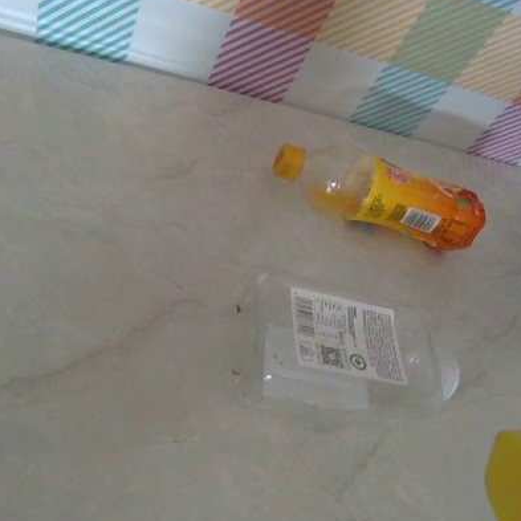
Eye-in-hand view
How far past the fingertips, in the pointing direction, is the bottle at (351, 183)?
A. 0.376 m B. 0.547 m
A
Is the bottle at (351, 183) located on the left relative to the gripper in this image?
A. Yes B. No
B
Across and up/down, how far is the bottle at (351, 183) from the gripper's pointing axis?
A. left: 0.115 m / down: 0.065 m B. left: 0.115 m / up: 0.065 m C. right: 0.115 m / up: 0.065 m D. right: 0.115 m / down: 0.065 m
D
